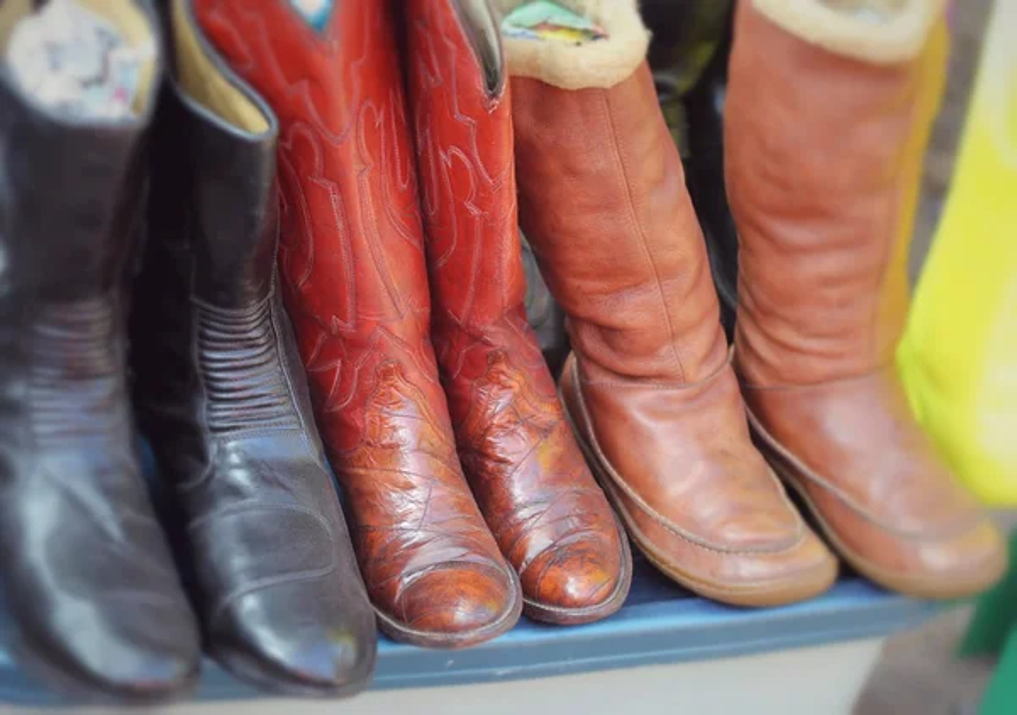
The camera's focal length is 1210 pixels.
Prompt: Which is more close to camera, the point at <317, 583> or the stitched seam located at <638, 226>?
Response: The point at <317, 583>

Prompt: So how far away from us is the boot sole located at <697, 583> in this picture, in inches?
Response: 29.7in

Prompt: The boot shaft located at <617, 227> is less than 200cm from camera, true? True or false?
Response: True

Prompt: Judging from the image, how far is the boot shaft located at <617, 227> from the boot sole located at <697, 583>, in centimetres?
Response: 22.7cm

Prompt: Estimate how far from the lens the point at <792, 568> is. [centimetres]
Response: 74.8cm

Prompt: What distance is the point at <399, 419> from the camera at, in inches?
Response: 29.4in

